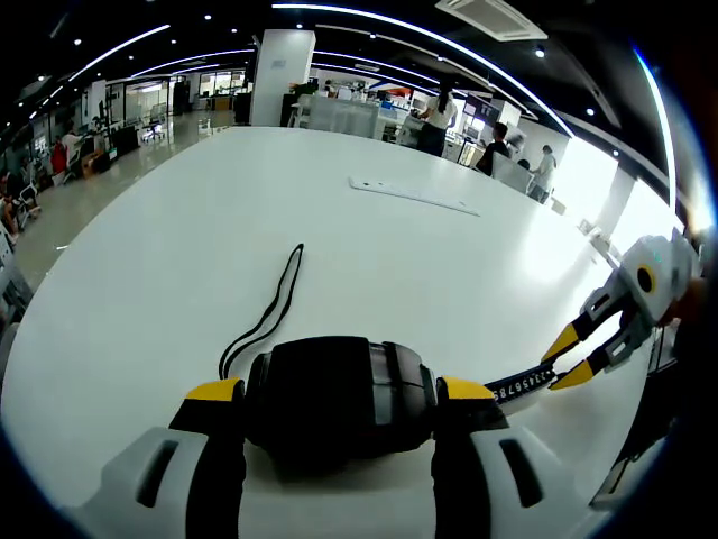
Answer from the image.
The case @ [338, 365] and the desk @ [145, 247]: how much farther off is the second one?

Approx. 0.119 m

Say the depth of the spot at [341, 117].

Approx. 1.318 m

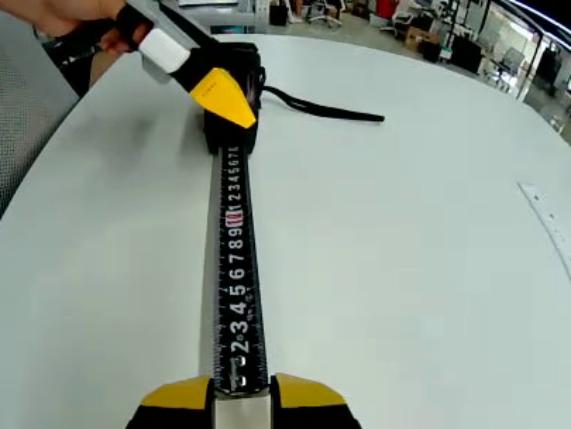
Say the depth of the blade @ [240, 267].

Approx. 0.154 m

